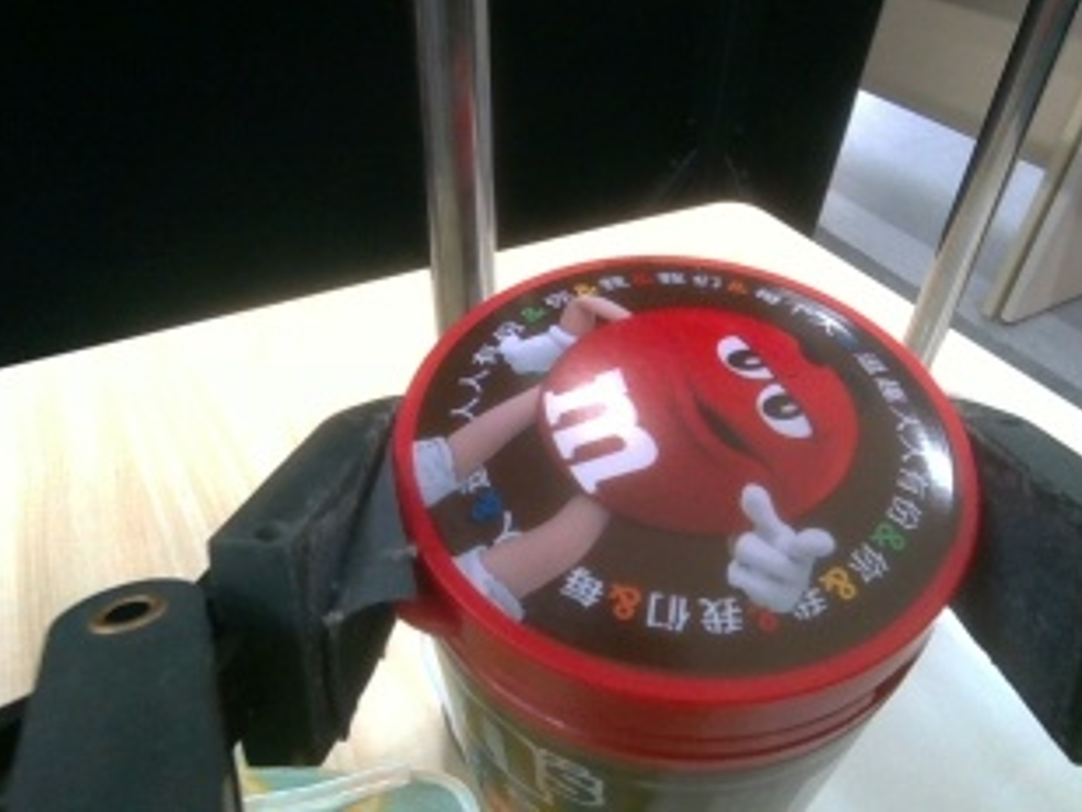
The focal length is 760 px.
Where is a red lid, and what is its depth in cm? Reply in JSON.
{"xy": [681, 446], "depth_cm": 8.0}
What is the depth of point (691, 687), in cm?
6.4
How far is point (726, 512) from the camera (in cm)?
7.5
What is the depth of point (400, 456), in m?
0.080
